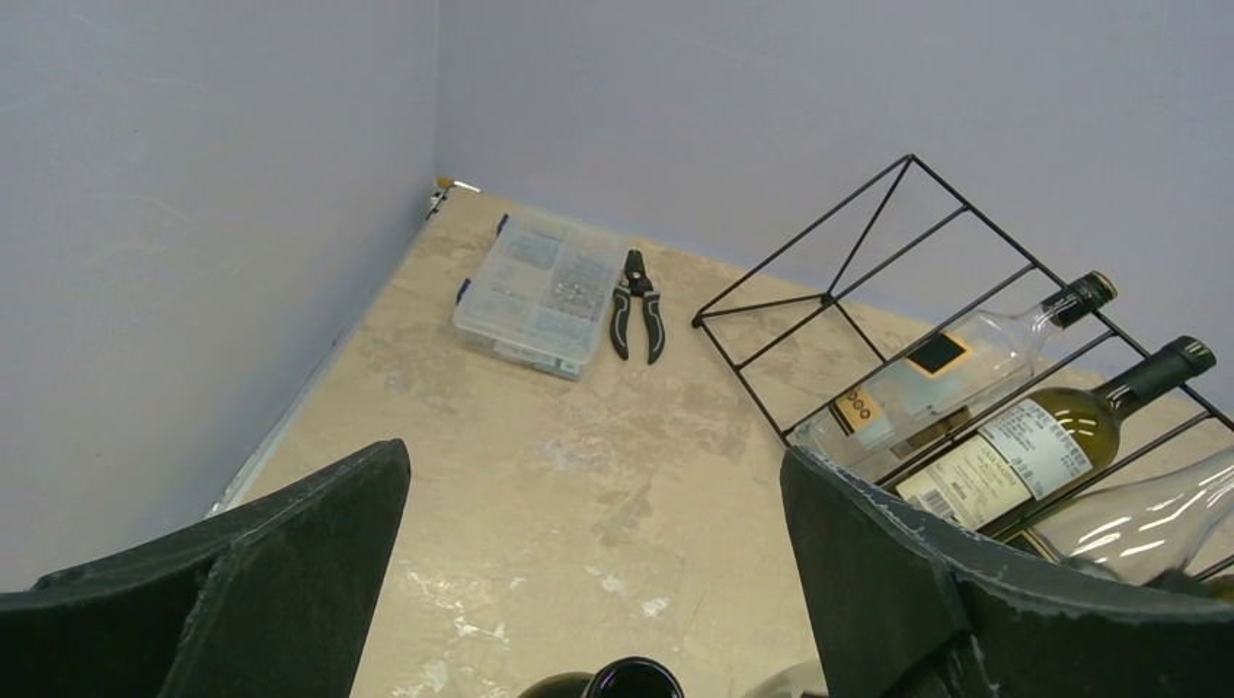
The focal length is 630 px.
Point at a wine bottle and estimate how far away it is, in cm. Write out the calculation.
Pixel: (1047, 442)
Edges: (1035, 392), (1085, 475)
Size in the image = sqrt((1085 - 1035)^2 + (475 - 392)^2) = 97 px
Physical size ≈ 7.0 cm
Distance = focal length * physical size / size in the image = 630 * 7.0 / 97 = 45.5 cm
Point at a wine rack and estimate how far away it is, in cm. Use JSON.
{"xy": [828, 298], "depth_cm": 78.6}
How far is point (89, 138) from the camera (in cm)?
30.9
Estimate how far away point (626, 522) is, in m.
0.527
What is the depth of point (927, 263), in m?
0.769
